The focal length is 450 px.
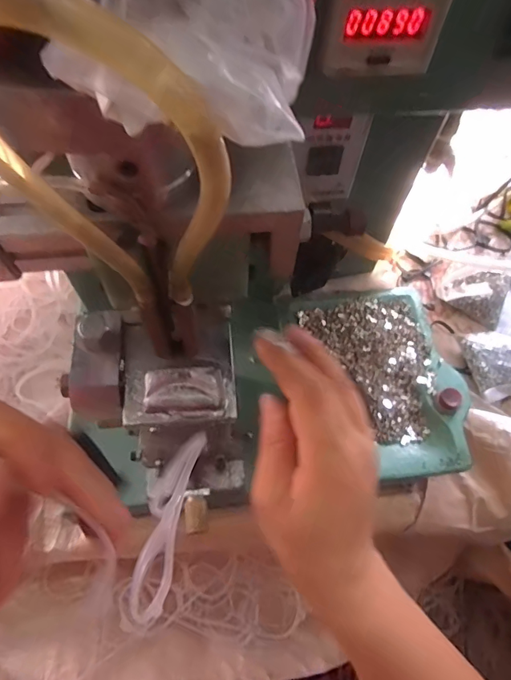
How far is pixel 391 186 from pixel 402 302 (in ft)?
0.52

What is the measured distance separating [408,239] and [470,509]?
15.13 inches

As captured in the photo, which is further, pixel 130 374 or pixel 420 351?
pixel 420 351

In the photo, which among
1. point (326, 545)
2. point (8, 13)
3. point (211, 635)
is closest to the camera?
point (8, 13)

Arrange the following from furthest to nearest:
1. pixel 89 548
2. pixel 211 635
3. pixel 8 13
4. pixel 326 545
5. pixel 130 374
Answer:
pixel 211 635, pixel 89 548, pixel 130 374, pixel 326 545, pixel 8 13

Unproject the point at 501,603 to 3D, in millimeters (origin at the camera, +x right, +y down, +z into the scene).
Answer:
(586, 630, 1069)

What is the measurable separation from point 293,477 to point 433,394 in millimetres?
242

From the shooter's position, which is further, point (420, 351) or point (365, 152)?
point (420, 351)

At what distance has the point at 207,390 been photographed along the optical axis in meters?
0.30

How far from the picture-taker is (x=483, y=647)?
106.0cm

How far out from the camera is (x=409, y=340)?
47.1 centimetres

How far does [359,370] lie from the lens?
0.46 meters

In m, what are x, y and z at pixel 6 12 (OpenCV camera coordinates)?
(-0.053, -0.070, 0.096)

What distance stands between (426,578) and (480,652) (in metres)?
0.46

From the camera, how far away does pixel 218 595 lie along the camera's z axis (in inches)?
20.57

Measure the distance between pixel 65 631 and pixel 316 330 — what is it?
0.42 metres

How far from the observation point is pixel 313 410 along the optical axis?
10.08 inches

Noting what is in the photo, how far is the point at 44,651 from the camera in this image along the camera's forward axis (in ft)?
1.55

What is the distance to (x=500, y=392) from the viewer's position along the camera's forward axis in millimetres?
529

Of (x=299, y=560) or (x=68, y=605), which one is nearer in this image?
(x=299, y=560)

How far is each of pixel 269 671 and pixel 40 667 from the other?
0.24 meters

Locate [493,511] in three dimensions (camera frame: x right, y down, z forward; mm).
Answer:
(258, 185, 485)

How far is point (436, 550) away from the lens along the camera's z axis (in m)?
0.78
